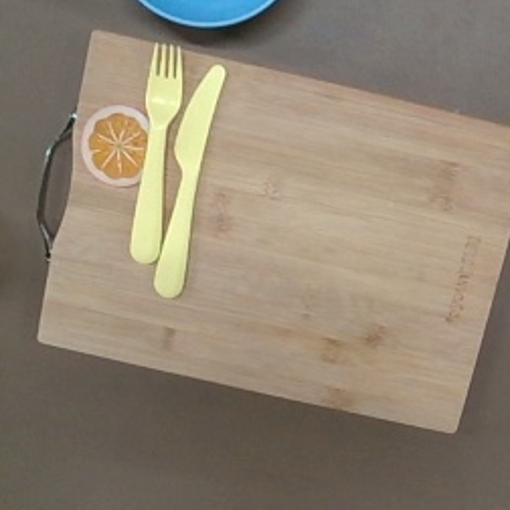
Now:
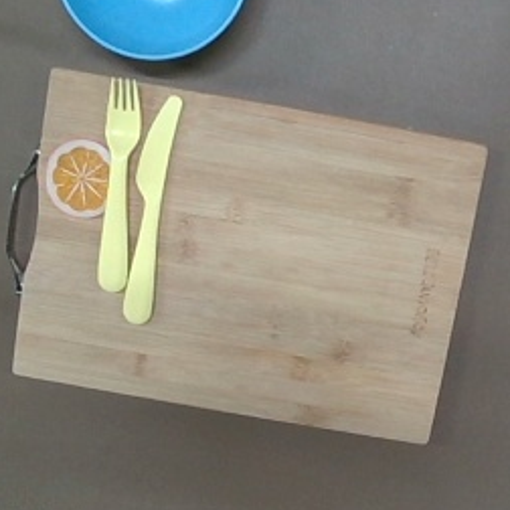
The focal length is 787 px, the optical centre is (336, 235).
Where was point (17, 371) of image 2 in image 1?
[42, 339]
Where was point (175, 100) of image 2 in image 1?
[218, 69]
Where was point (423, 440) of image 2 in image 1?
[451, 429]
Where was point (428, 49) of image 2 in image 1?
[480, 31]
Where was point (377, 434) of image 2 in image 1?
[405, 420]
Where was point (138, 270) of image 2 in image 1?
[172, 242]
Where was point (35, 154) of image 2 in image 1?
[71, 118]
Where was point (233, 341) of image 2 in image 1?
[265, 319]
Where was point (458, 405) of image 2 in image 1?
[488, 396]
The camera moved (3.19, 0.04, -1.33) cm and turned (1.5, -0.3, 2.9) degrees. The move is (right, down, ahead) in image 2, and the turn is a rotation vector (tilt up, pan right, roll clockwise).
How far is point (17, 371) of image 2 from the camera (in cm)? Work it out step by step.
Match in image 1: (42, 339)
Lens distortion: small
Corrected for the turn = (42, 339) rotated by (-1.5, 0.3, -2.9) degrees = (52, 375)
Parallax in x = 52 - 17 = 35 px
Pixels from centre = 52 - 336 = -284 px
Depth = (focal length * move right - pixels from centre * move ahead) / parallax = (787 * 3.19 - (-284) * (-1.33)) / 35 = (2510.53 - 377.72) / 35 = 2132.81 / 35 = 60.9 cm
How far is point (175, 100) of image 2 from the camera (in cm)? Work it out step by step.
Match in image 1: (218, 69)
Lens distortion: small
Corrected for the turn = (218, 69) rotated by (-1.5, 0.3, -2.9) degrees = (215, 97)
Parallax in x = 215 - 175 = 40 px
Pixels from centre = 215 - 336 = -121 px
Depth = (focal length * move right - pixels from centre * move ahead) / parallax = (787 * 3.19 - (-121) * (-1.33)) / 40 = (2510.53 - 160.93) / 40 = 2349.6 / 40 = 58.7 cm
